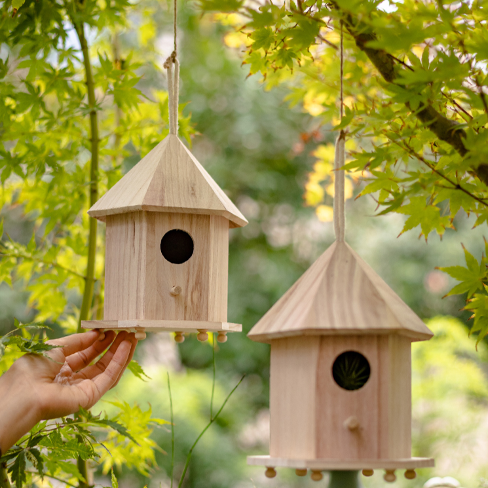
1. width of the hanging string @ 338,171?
Approximately 0.008 m.
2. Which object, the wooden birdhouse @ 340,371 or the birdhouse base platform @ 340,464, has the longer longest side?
The wooden birdhouse, in real size.
